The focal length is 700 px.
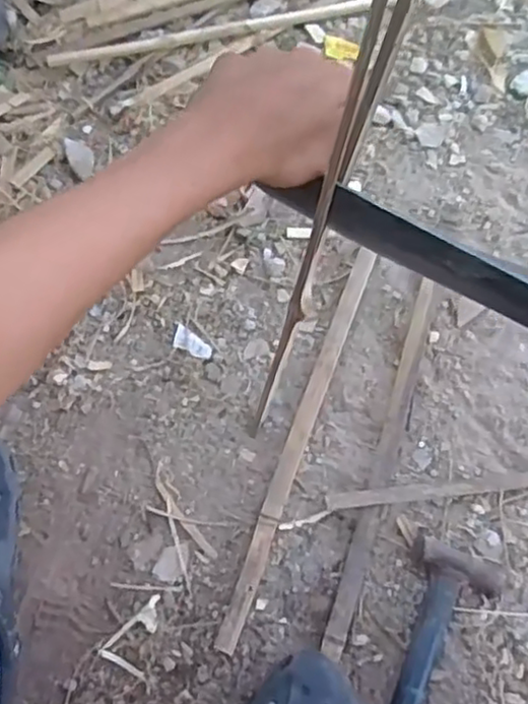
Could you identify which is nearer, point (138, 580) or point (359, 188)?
point (138, 580)

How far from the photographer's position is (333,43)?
2.873ft

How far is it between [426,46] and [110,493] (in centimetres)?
68.8

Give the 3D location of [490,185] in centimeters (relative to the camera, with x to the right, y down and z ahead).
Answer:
(28.0, -20.6, 85.9)

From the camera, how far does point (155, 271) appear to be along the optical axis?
77.9cm

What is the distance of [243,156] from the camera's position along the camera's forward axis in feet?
1.26

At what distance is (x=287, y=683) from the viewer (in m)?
0.62

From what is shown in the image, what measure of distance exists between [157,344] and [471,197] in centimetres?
42.3

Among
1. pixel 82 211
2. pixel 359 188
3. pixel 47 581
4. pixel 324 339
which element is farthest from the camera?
pixel 359 188

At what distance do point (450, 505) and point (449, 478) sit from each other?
1.03 inches

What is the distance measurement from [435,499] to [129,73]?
61.8cm

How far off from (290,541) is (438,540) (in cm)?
14.0

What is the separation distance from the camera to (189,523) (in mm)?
690

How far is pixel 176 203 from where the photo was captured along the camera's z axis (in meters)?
0.36

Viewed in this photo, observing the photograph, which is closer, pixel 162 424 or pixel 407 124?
pixel 162 424

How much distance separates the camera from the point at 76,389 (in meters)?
0.72

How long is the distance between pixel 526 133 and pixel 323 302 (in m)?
0.36

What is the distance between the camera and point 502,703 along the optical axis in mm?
663

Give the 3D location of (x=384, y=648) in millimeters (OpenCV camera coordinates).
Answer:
(113, 279, 681)

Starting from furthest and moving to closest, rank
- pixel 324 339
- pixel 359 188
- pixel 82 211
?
pixel 359 188 → pixel 324 339 → pixel 82 211

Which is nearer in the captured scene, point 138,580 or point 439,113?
point 138,580

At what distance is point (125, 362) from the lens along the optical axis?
2.439ft

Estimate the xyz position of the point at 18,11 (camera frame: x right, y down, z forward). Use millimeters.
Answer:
(-319, -442, 869)
